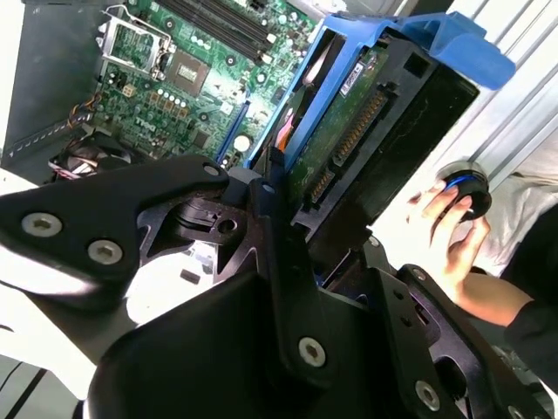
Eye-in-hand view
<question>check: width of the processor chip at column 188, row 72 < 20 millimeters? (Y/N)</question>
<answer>N</answer>
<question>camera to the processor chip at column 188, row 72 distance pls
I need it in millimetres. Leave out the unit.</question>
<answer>396</answer>
